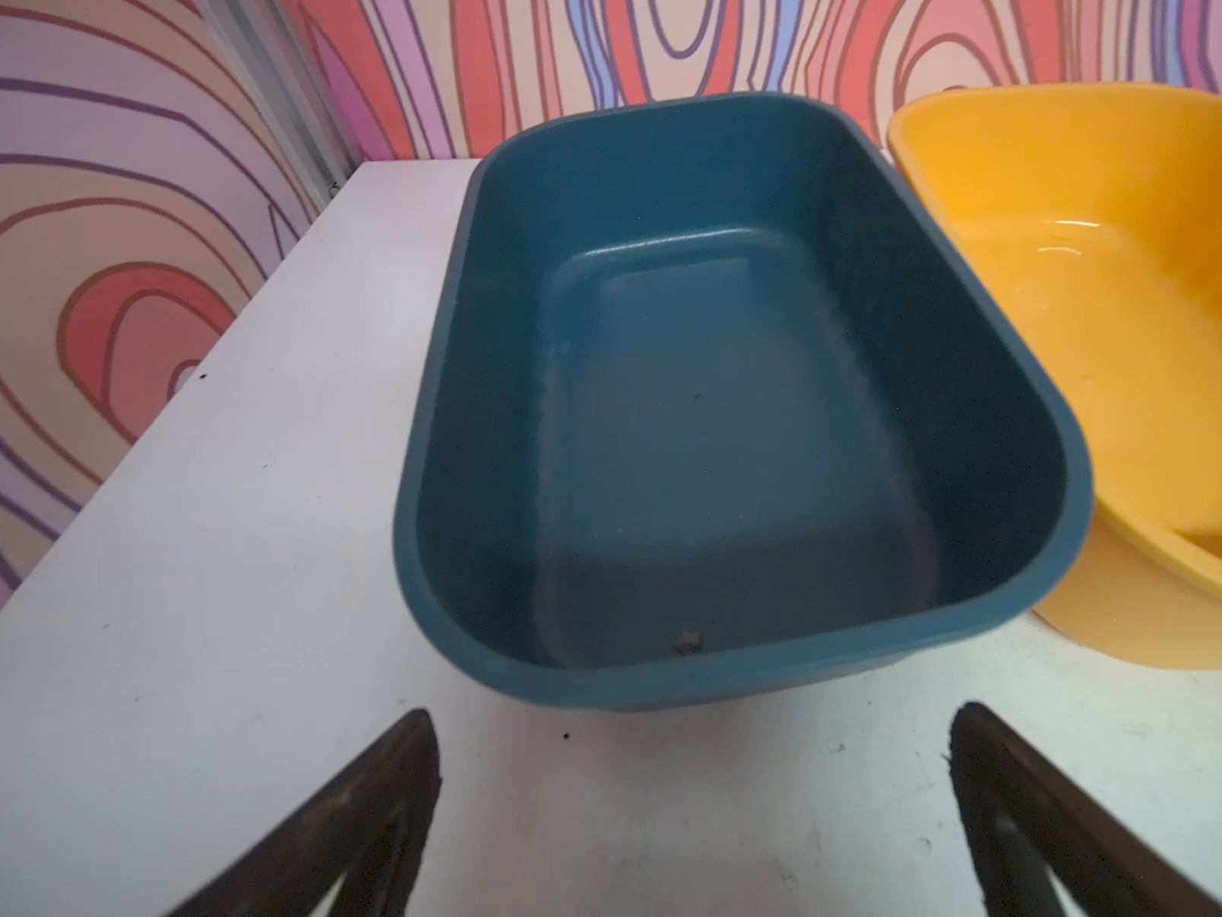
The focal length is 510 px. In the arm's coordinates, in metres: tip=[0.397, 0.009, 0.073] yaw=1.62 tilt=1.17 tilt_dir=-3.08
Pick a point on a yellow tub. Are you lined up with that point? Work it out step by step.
Yellow tub: pixel (1194, 265)
Spot straight below the gripper: (688, 803)
Offset right in the image ≈ 0.242 m
Offset up in the image ≈ 0.193 m
Image right, in the arm's axes = (cos(yaw), sin(yaw)) = (cos(1.62), sin(1.62)) = (-0.049, 0.999)
Image up, in the arm's axes = (-sin(yaw), cos(yaw)) = (-0.999, -0.049)
Move = offset right × image right + offset up × image up = 0.242 × (-0.049, 0.999) + 0.193 × (-0.999, -0.049) = (-0.205, 0.232) m
New position = tip + move = (0.397, 0.009) + (-0.205, 0.232) = (0.192, 0.241) m
Distance to move = √((-0.205)² + 0.232²) = 0.310 m
Lined up (within 0.02 m)? 0.310 ≥ 0.02, so no
